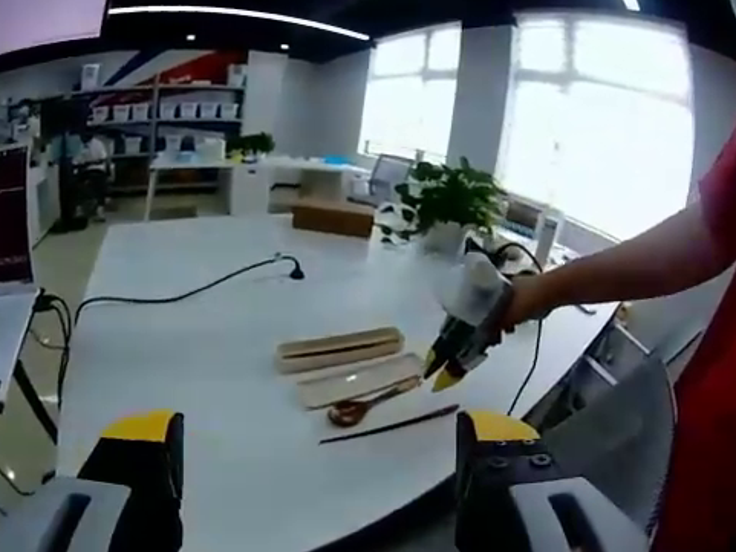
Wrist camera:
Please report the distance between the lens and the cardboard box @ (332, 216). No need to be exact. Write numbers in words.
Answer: one thousand two hundred six millimetres
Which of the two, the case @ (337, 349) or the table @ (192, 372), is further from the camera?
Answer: the case
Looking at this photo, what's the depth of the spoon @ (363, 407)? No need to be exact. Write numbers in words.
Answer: four hundred forty-seven millimetres
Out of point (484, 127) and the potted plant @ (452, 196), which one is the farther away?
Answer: point (484, 127)
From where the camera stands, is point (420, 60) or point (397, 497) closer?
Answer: point (397, 497)
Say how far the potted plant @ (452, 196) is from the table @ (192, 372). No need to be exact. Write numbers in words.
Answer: one thousand fifty-five millimetres
